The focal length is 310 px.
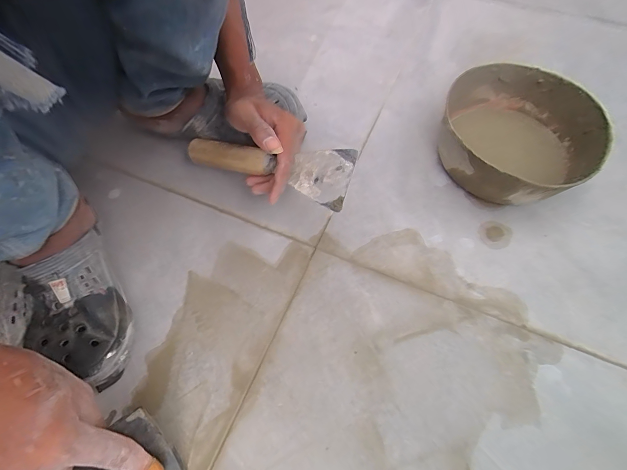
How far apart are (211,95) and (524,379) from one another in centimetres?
46.3

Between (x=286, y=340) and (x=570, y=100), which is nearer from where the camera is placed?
(x=286, y=340)

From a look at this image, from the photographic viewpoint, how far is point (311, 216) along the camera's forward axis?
1.291ft

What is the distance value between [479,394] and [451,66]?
457 mm

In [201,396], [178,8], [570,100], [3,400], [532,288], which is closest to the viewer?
[3,400]

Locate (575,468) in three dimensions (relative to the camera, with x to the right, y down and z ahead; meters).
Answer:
(0.227, 0.203, 0.272)

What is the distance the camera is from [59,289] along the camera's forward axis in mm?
294

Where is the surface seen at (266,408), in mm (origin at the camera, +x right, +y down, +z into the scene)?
(-45, 166, 299)

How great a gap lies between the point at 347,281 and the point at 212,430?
19.5cm

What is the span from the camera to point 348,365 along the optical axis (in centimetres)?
31.3

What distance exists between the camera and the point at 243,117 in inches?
12.43

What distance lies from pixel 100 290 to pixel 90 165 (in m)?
0.20

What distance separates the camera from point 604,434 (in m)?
0.28

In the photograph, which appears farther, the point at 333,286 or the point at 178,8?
the point at 333,286

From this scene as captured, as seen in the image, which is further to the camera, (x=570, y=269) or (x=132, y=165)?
(x=132, y=165)

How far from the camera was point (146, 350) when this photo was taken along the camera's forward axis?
324 mm

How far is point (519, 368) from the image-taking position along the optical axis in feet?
1.02

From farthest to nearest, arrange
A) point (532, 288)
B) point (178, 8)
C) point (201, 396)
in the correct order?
point (532, 288) > point (201, 396) > point (178, 8)

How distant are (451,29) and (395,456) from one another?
63.9 cm

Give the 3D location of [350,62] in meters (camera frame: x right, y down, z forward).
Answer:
(0.061, -0.285, 0.515)

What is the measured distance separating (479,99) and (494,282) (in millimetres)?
255

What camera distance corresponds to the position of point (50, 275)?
293mm

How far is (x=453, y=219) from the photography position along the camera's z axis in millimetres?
387
